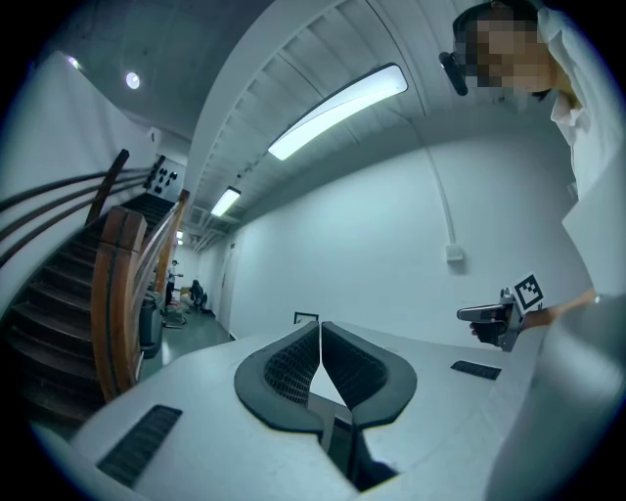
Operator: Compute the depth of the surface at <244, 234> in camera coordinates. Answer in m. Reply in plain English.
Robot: I'd say 2.75 m.
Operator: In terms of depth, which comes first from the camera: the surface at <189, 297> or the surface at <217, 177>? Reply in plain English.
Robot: the surface at <217, 177>
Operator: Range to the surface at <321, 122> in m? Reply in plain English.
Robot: The camera is 0.88 m from the surface at <321, 122>.
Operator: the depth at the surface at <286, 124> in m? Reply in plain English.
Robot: Around 1.22 m.
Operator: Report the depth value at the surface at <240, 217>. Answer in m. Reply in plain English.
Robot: Roughly 3.21 m from the viewpoint.
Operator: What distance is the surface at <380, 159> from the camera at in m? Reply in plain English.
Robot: The camera is 1.13 m from the surface at <380, 159>.
